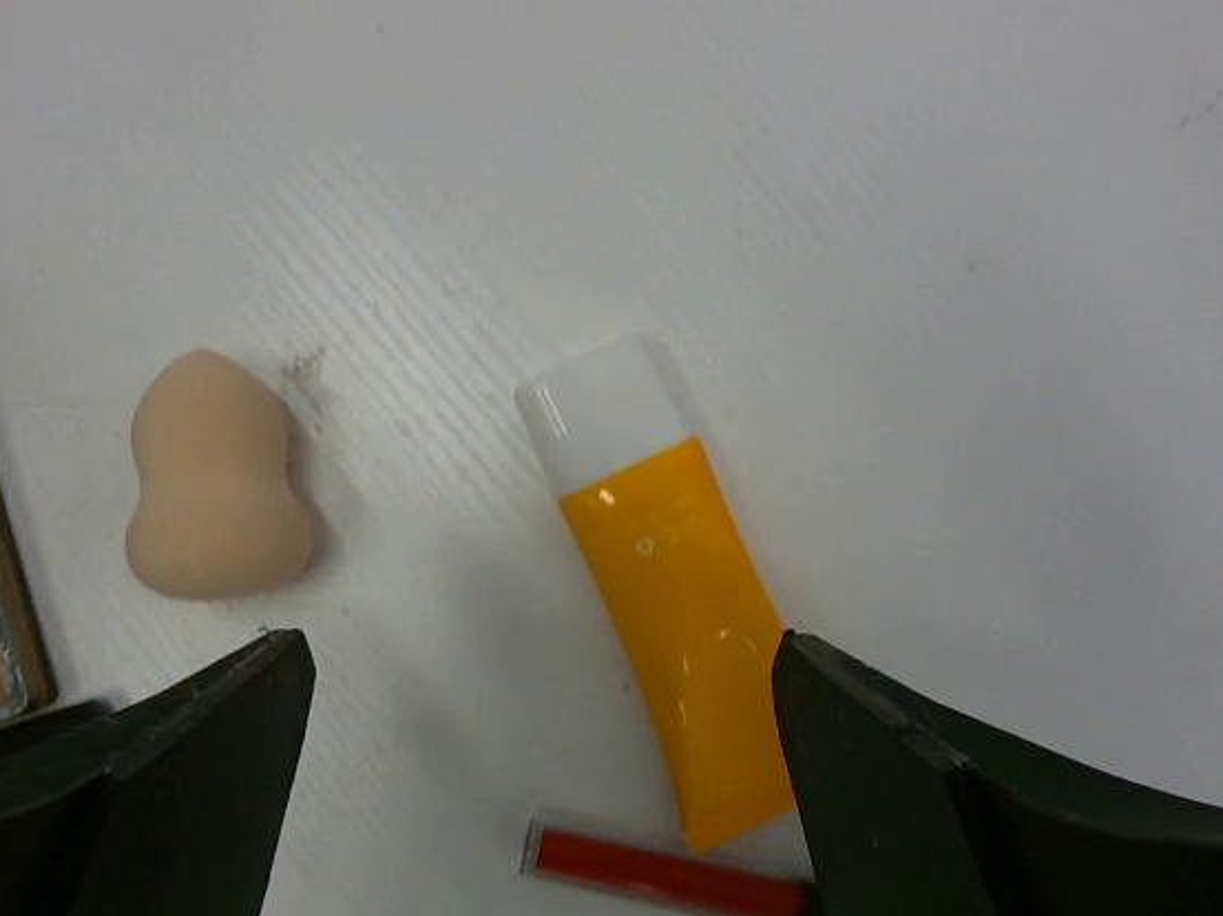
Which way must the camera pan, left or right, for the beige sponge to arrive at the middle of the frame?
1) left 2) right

1)

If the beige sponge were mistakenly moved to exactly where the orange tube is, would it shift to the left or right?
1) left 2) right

2)

